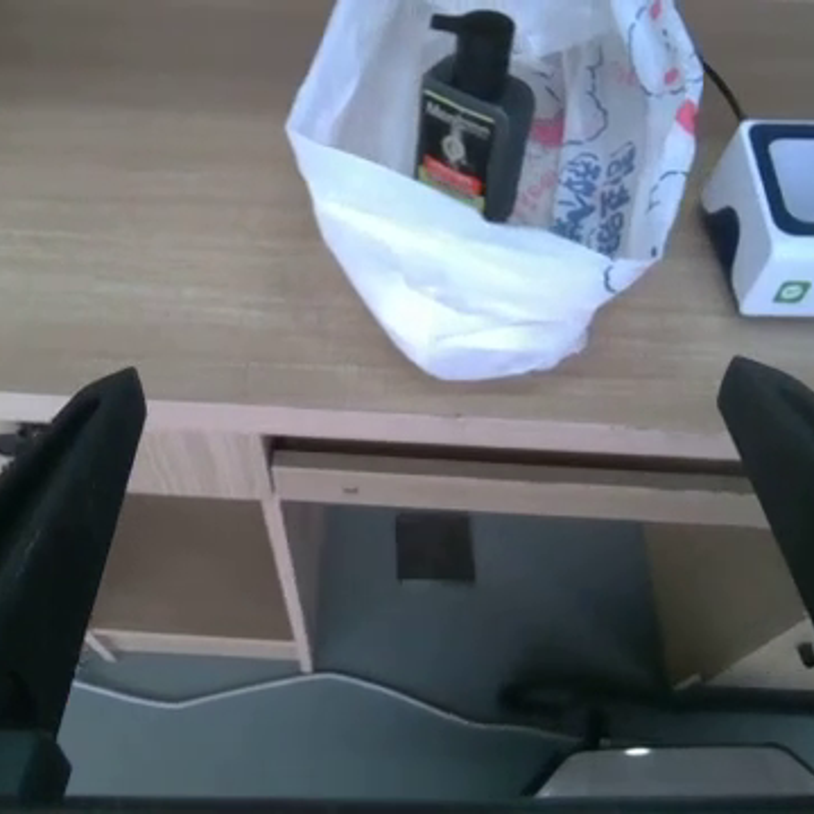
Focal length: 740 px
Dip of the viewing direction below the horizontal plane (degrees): 55
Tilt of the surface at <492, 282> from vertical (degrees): 24
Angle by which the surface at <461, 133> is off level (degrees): 87
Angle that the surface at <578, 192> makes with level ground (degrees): 14
